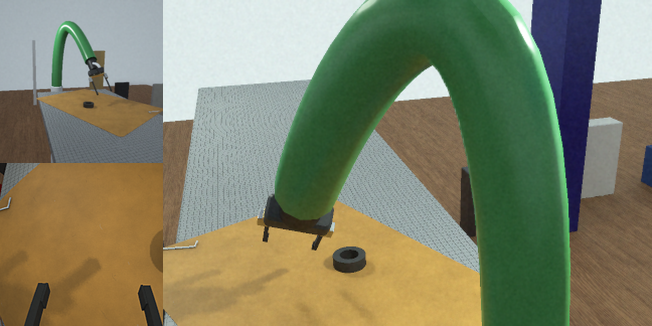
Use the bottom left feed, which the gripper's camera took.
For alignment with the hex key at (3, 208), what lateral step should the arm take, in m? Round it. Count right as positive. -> -0.17
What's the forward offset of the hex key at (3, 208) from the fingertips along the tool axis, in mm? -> 168
